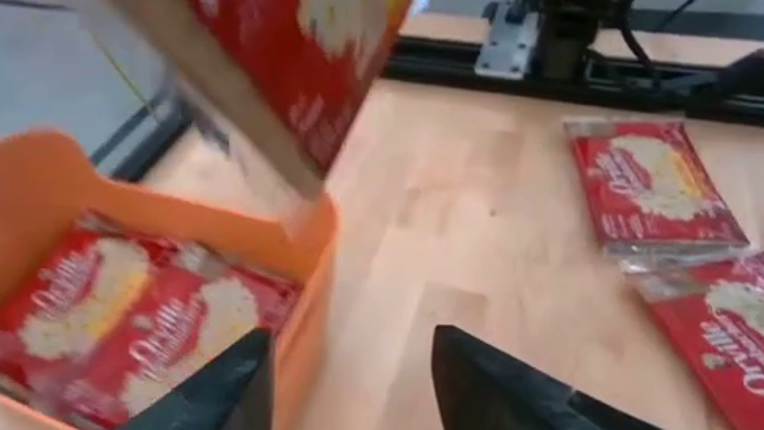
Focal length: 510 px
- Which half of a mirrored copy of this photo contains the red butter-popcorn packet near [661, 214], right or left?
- Left.
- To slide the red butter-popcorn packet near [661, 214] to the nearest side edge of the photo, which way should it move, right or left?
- Right.
